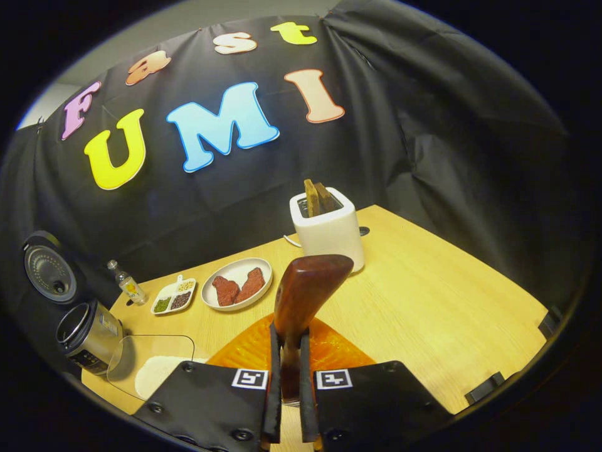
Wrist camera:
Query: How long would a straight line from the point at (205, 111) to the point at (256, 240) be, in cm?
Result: 59.9 centimetres
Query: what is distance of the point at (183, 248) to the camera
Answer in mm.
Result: 678 millimetres
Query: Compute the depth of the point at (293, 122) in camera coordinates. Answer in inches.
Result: 26.1 inches
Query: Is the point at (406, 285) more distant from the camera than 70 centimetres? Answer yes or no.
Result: No
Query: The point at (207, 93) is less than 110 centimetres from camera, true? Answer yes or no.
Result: Yes
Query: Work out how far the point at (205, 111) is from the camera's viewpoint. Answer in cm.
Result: 56.3 centimetres
